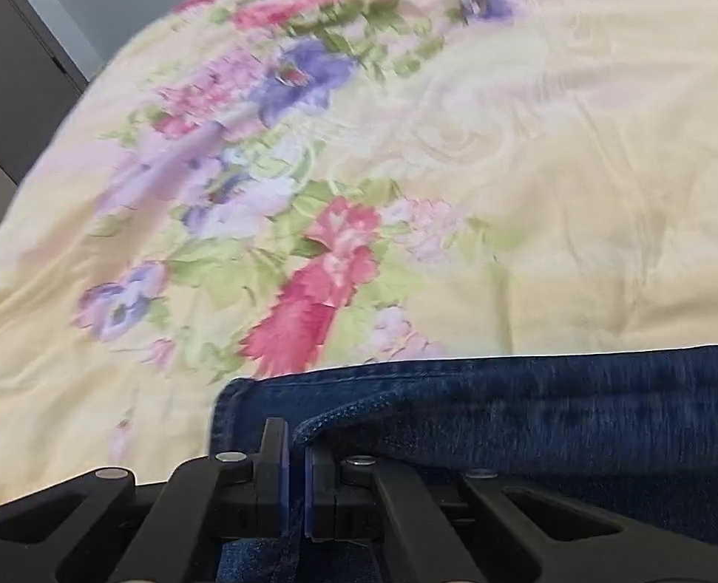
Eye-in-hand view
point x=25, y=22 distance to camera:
190 cm.
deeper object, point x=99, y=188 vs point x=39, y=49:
Point x=39, y=49.
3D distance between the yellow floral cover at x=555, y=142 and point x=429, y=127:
9 cm.
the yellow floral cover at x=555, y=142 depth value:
31 cm.
